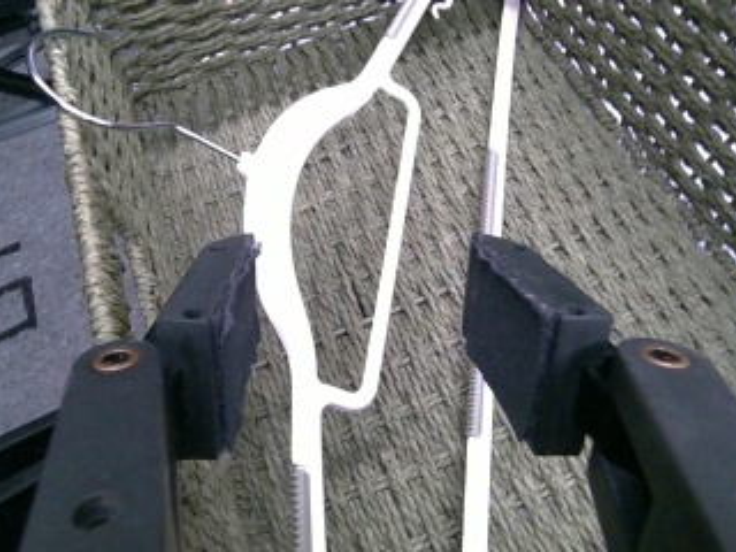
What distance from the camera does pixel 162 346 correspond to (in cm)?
7.5

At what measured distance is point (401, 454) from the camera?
0.217 meters

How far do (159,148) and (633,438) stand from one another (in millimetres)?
287

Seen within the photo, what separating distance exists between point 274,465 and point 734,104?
248 mm

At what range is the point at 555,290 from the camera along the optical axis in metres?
0.087

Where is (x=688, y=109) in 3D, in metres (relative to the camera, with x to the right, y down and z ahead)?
(0.147, -0.077, 0.240)

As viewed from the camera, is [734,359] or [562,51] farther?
[562,51]

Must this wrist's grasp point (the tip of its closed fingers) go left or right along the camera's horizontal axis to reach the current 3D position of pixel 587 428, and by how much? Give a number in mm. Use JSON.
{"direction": "right", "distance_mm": 34}

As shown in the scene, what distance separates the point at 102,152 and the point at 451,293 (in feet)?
0.539

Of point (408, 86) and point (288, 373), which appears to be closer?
point (288, 373)

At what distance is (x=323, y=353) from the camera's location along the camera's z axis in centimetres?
23.5

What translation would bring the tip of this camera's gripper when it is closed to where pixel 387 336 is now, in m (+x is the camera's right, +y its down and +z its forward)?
(0.008, 0.021, 0.124)

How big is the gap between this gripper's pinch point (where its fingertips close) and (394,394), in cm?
12.3

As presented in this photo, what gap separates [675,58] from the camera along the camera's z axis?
0.236 m

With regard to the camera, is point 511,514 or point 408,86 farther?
point 408,86

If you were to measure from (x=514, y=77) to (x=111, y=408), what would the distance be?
0.987ft

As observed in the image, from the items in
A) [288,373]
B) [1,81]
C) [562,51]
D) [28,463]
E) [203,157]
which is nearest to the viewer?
[28,463]

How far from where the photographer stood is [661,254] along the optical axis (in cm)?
25.3

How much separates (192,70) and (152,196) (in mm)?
95

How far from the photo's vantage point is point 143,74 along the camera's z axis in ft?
0.928

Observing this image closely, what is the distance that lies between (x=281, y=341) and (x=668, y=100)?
21.7cm

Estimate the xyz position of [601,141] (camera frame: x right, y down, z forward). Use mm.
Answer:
(127, -74, 282)

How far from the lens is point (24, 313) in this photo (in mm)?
946

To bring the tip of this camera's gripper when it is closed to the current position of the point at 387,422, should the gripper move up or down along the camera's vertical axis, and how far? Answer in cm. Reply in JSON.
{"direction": "down", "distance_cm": 5.7}

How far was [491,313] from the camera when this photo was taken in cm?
9.9

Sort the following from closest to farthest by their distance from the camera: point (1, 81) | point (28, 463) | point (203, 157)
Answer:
1. point (28, 463)
2. point (203, 157)
3. point (1, 81)

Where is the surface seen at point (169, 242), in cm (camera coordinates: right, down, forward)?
(-10.4, -1.7, 25.3)
